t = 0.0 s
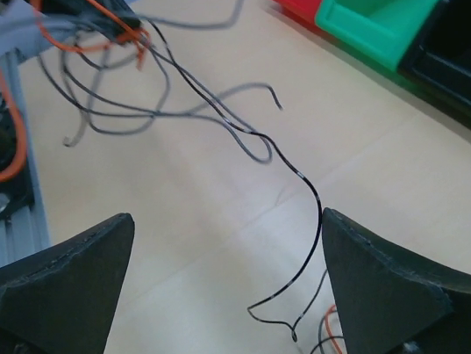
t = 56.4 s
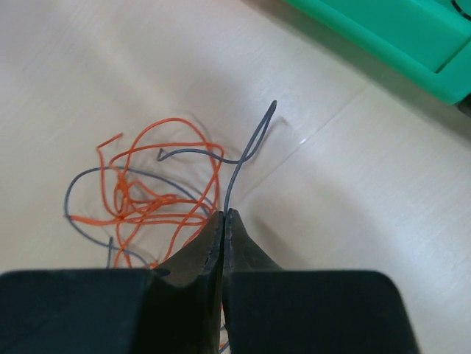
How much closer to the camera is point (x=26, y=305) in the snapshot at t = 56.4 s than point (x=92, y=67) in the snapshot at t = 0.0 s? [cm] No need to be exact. 48 centimetres
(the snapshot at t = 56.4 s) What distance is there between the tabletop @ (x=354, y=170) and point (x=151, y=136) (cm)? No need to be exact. 13 centimetres
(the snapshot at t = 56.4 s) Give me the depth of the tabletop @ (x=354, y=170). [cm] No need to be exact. 16 centimetres
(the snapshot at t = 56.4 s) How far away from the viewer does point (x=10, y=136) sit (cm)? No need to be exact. 23 centimetres
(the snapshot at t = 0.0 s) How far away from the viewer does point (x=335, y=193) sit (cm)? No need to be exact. 29 centimetres
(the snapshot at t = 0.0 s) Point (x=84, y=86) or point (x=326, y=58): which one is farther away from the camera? point (x=84, y=86)
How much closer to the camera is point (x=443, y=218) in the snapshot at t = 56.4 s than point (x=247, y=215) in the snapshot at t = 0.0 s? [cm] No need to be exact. 15 centimetres
